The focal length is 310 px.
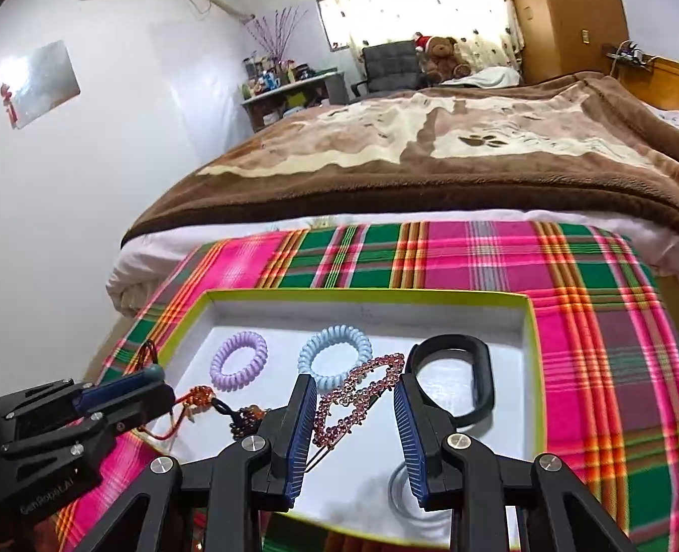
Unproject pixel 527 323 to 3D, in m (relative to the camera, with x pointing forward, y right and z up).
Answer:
(0.169, 0.119, -0.028)

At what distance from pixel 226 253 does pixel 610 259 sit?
439mm

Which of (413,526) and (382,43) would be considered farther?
(382,43)

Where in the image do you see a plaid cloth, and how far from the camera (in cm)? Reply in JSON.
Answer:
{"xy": [606, 331], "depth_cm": 15.9}

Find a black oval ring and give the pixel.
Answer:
(480,376)

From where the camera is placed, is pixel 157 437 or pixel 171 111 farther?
pixel 171 111

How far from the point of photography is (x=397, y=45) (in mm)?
1833

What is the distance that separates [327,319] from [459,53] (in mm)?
2477

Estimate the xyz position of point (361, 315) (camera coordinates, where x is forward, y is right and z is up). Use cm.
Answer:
(22.7, 1.6, -2.9)

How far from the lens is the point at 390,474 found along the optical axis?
141 mm

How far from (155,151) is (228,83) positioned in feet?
3.14

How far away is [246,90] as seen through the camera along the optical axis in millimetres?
2101

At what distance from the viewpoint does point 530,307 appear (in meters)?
0.16

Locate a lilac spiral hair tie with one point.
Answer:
[238,360]

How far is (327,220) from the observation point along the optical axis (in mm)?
485

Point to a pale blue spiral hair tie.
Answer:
[336,355]

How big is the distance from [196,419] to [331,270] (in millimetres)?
183

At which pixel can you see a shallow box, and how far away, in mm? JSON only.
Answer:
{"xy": [365, 296], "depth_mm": 220}

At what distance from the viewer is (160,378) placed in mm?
152

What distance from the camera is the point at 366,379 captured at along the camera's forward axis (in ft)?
0.41

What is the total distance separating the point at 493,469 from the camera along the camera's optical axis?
0.06 metres

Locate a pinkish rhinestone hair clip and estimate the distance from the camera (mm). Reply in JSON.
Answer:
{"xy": [360, 397], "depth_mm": 117}

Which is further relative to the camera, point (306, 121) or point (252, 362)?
point (306, 121)
